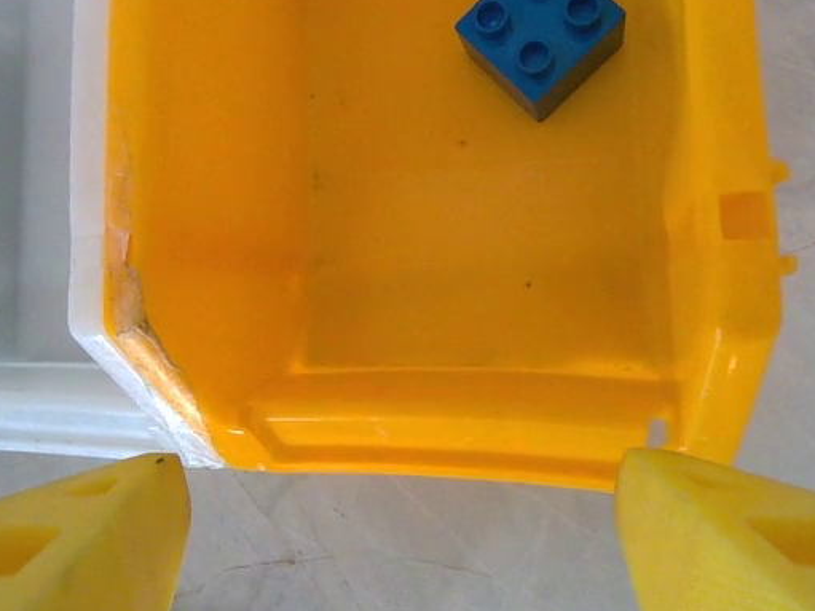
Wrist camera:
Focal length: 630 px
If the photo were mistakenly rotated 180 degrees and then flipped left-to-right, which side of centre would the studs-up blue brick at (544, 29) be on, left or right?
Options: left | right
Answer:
right
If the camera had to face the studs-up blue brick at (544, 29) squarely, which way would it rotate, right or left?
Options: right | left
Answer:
right
